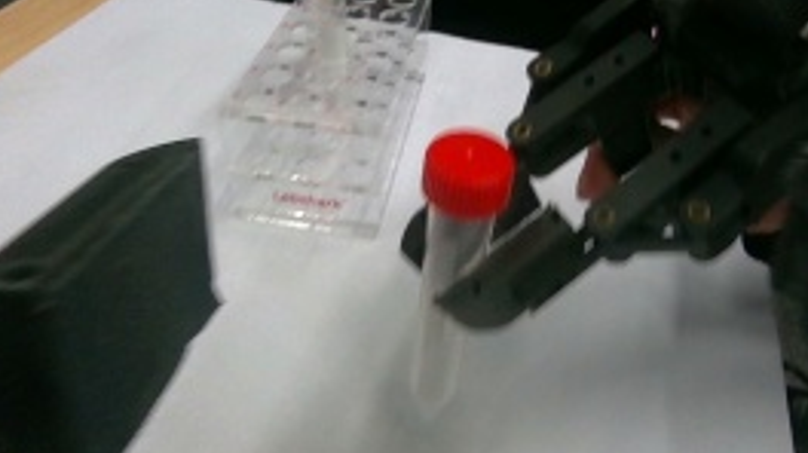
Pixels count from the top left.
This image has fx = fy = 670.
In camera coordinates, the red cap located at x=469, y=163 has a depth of 16 cm.
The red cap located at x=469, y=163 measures 2 cm across.
